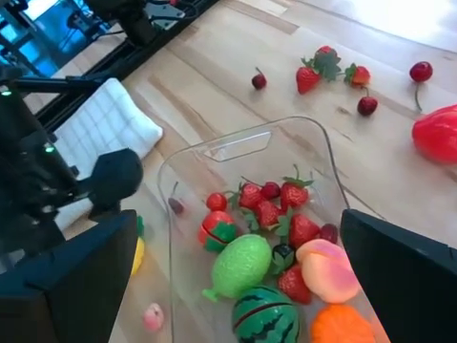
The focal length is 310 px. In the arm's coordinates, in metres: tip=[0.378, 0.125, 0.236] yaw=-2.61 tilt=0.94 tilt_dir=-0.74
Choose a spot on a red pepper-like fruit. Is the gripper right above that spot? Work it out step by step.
Red pepper-like fruit: pixel (446, 133)
Going straight down, the gripper lands at: (320, 303)
Gap right in the image ~ 0.147 m
Gap up in the image ~ 0.146 m
Image right, in the arm's axes = (cos(yaw), sin(yaw)) = (cos(-2.61), sin(-2.61)) = (-0.862, -0.507)
Image up, in the arm's axes = (-sin(yaw), cos(yaw)) = (0.507, -0.862)
Move = gap right * image right + gap up * image up = 0.147 * (-0.862, -0.507) + 0.146 * (0.507, -0.862) = (-0.053, -0.200) m
New position = tip + move = (0.378, 0.125) + (-0.053, -0.200) = (0.325, -0.075) m
Distance to move = sqrt((-0.053)**2 + (-0.200)**2) = 0.207 m
Lined up (within 0.02 m)? 0.207 >= 0.02, so no
